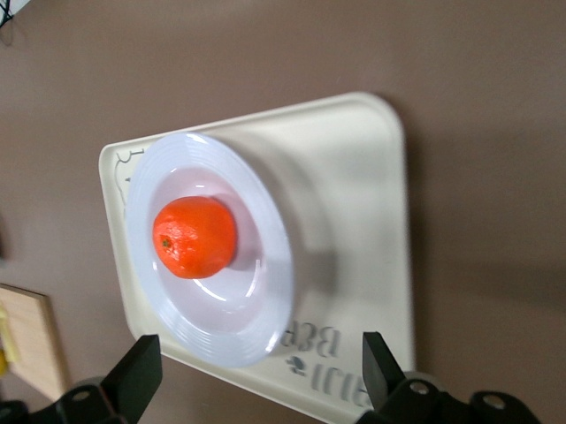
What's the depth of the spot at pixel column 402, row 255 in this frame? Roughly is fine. 24 cm.
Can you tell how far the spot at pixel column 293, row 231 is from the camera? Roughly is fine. 29 cm.
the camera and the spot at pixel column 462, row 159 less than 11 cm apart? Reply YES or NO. NO.
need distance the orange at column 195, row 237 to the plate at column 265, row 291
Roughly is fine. 8 cm.
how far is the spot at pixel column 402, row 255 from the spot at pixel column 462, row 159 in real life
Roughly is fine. 7 cm.
